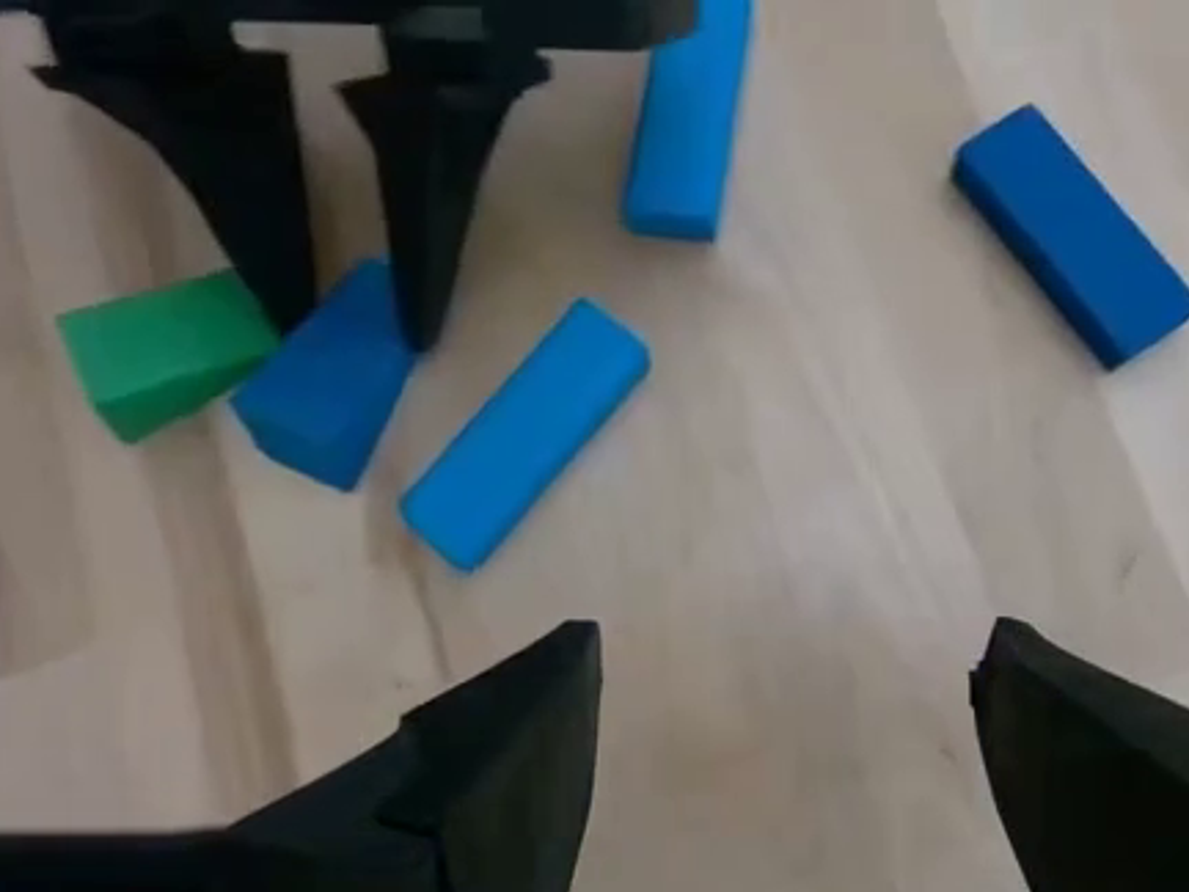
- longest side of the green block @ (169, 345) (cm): 4.9
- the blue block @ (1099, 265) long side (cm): 7.1
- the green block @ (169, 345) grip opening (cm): 3.3
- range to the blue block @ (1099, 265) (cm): 22.8
